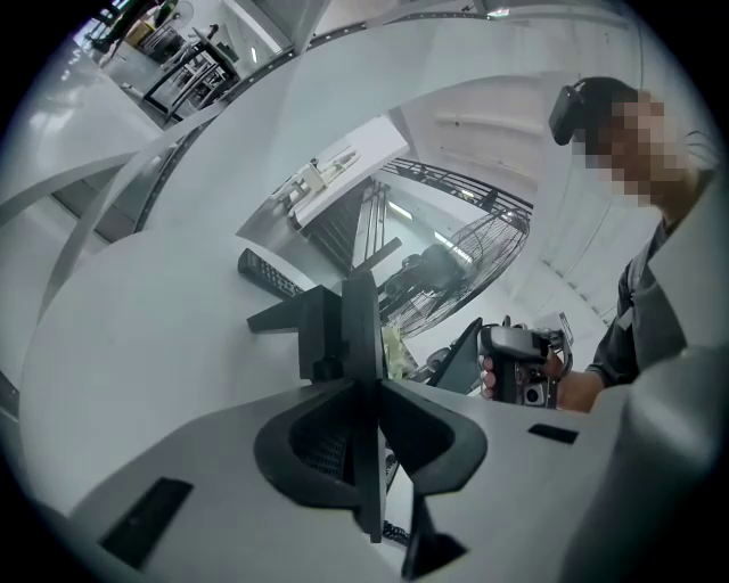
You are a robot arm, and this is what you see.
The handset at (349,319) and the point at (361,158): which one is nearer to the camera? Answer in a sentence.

Between the handset at (349,319) and the point at (361,158), the one that comes first in depth is the handset at (349,319).

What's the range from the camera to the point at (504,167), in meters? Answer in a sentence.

The estimated depth of the point at (504,167) from the camera is 2.637m.

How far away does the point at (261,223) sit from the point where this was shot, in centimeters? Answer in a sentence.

Looking through the camera, the point at (261,223) is about 224.4cm away.

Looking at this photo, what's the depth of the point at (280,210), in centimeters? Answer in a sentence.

From where the picture was taken, the point at (280,210) is about 252.7cm away.

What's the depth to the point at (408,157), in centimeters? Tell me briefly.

The depth of the point at (408,157) is 430.3cm.

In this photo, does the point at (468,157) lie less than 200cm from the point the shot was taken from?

no

